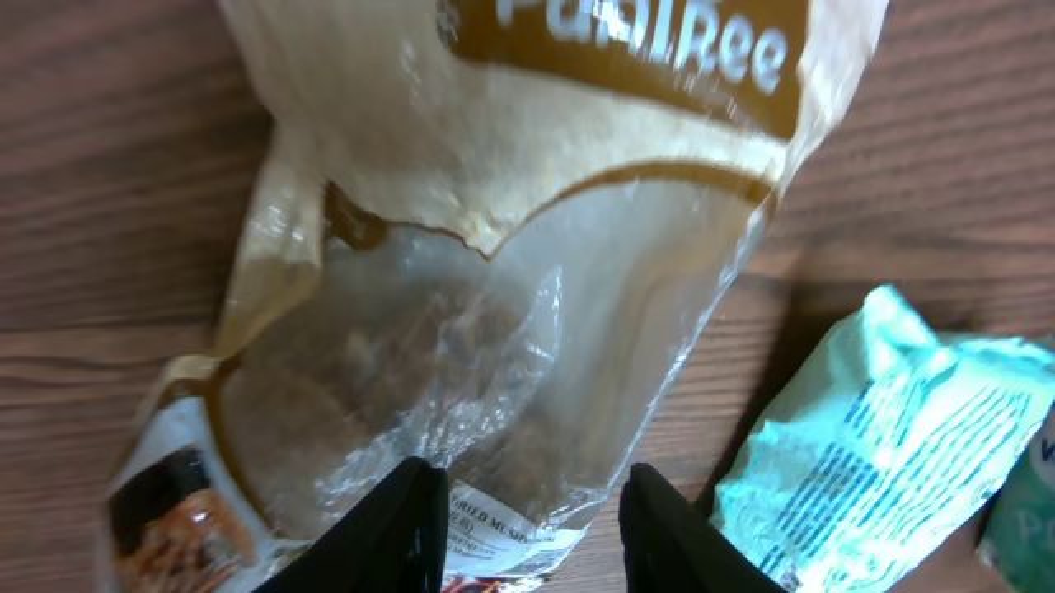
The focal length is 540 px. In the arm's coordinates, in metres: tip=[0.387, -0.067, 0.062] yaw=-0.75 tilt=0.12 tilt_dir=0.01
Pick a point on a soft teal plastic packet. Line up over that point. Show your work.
Soft teal plastic packet: at (887, 438)
Spot straight below the gripper: (505, 328)
Offset right in the picture ≈ 0.105 m
Offset up in the picture ≈ -0.024 m
Picture right, in the arm's axes = (cos(yaw), sin(yaw)) = (cos(-0.75), sin(-0.75)) = (0.732, -0.682)
Picture up, in the arm's axes = (-sin(yaw), cos(yaw)) = (0.682, 0.732)
Move = offset right × picture right + offset up × picture up = 0.105 × (0.732, -0.682) + (-0.024) × (0.682, 0.732) = (0.060, -0.089) m
Target = tip + move = (0.387, -0.067) + (0.060, -0.089) = (0.447, -0.156) m
Distance to move = √(0.060² + (-0.089)²) = 0.107 m
Lined up already (within 0.02 m)? 0.107 ≥ 0.02, so no
